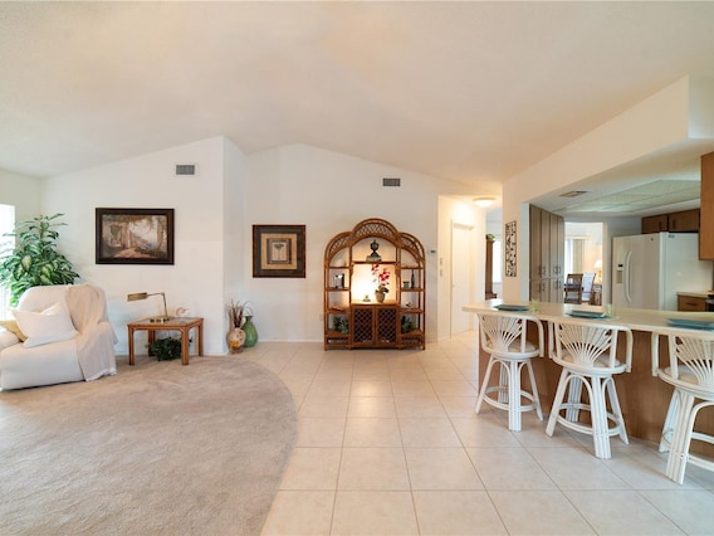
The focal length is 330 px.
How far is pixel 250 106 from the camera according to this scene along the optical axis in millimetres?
3902

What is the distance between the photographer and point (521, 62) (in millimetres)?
2230

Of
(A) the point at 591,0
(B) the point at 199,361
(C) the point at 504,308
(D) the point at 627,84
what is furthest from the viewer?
(B) the point at 199,361

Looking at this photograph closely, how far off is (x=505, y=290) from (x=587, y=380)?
247cm

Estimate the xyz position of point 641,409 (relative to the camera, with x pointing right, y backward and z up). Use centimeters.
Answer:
(213, -238, -105)

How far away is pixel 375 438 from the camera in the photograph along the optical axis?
2.49 meters

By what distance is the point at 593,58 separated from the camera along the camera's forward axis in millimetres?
2017

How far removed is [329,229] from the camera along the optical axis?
17.8ft

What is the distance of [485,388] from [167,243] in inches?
174

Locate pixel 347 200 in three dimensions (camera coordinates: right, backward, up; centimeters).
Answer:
(-14, -541, 110)

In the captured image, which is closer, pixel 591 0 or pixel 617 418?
pixel 591 0

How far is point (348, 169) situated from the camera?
17.8ft

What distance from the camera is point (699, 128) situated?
1984 mm

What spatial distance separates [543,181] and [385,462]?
3.39m

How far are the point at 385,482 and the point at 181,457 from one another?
4.53 ft

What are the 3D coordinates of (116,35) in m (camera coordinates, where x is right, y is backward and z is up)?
(-1.80, -2.57, 1.74)

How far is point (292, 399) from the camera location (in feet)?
10.5

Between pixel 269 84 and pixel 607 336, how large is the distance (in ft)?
12.3

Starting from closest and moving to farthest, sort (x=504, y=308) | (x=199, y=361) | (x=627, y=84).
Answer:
(x=627, y=84)
(x=504, y=308)
(x=199, y=361)

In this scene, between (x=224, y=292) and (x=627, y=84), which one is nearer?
(x=627, y=84)

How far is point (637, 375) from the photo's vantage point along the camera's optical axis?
2.40 metres

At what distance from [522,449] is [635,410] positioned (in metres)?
0.96

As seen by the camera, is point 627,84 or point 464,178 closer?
point 627,84
